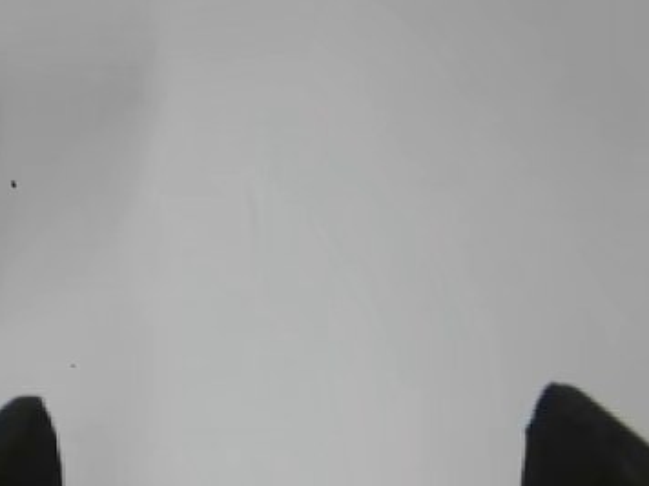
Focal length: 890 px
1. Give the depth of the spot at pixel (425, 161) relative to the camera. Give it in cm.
Around 44.5 cm
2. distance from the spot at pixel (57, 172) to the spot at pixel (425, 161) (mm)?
Around 187 mm
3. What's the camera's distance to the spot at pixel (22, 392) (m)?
Around 0.382 m
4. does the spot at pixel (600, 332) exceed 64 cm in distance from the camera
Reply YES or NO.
NO
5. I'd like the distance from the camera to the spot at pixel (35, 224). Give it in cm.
Around 43.7 cm
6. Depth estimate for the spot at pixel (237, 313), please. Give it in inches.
Around 15.7 in
